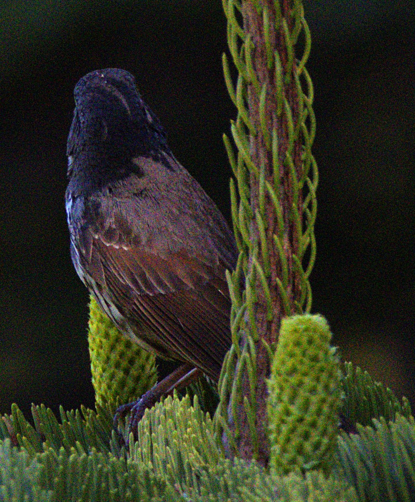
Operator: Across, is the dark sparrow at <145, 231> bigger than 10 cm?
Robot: no
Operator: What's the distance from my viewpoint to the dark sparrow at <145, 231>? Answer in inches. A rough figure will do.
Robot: 15
